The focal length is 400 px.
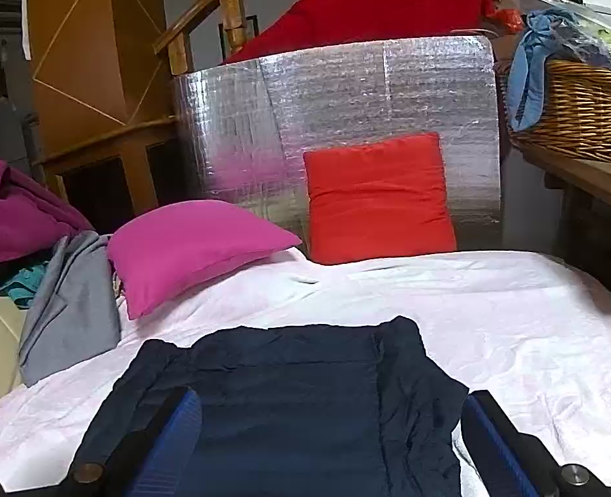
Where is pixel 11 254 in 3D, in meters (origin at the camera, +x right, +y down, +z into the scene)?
(-0.665, -0.002, 0.728)

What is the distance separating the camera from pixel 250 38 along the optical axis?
1.23 m

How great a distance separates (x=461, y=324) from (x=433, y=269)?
242 mm

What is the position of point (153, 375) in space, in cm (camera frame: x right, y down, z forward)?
(-22.7, 18.4, 54.4)

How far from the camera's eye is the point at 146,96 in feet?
3.72

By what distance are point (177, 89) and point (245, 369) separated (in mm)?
992

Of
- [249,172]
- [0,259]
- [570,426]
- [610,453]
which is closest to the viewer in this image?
[610,453]

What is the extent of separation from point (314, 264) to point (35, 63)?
1.12 meters

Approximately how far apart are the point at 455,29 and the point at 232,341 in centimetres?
101.2

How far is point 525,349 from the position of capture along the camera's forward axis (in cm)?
54.2

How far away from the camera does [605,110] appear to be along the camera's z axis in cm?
60.8

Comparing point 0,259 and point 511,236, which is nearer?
point 0,259

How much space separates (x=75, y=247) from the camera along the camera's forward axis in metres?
0.92

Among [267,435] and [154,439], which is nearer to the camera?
[154,439]

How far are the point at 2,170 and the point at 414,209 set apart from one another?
1.07 meters

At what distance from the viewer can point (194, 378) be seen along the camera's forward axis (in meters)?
0.53

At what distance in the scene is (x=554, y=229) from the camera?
1.14 meters

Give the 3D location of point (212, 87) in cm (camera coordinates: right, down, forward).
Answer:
(-29.2, -50.2, 115.9)

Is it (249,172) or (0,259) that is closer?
(0,259)

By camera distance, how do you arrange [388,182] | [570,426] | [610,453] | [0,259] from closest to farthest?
[610,453], [570,426], [0,259], [388,182]

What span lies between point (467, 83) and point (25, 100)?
4762 mm

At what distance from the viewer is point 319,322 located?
2.417ft

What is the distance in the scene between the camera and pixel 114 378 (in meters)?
0.67
